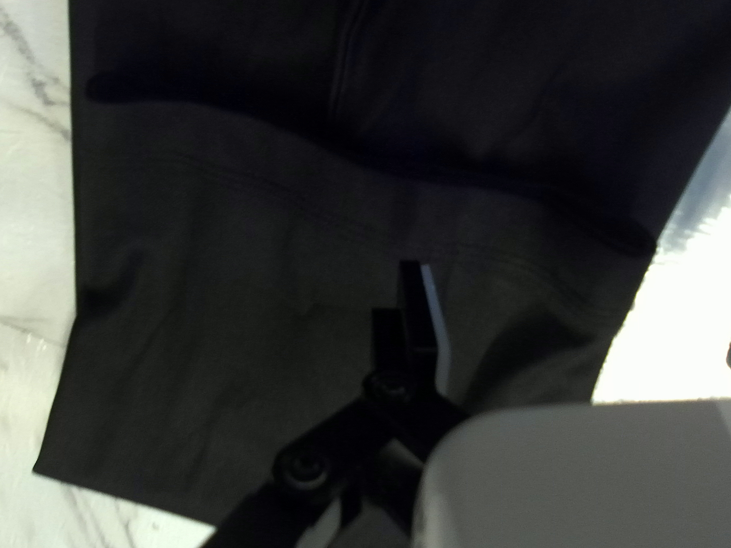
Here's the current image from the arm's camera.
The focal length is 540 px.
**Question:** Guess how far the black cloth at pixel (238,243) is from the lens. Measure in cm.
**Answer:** 22 cm

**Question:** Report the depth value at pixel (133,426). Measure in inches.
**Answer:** 10 in

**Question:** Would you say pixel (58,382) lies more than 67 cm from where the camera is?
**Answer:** No

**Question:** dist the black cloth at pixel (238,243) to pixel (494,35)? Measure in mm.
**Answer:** 115 mm

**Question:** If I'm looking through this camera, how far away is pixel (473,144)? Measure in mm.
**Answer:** 180 mm

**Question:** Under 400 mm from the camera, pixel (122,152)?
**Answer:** Yes

